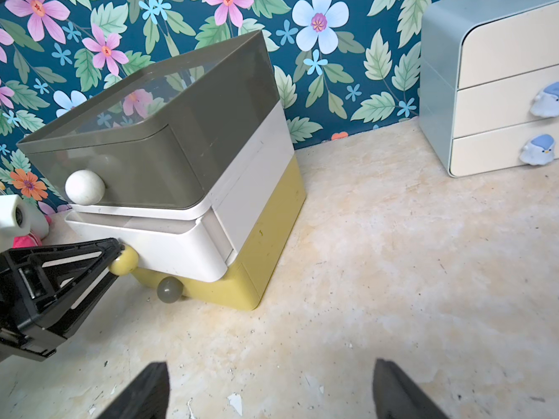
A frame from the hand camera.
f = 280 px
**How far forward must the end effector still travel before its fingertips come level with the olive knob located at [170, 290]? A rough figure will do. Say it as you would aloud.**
eighteen centimetres

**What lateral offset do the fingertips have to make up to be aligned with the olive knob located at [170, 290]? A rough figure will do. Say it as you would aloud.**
eleven centimetres left

